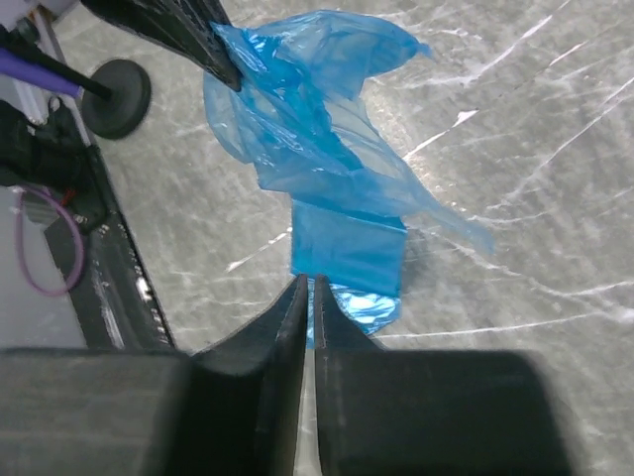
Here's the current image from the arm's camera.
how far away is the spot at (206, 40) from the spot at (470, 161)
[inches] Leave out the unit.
11.9

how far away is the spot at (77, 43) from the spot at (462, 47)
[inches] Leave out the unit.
22.3

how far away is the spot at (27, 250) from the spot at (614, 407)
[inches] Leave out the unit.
29.1

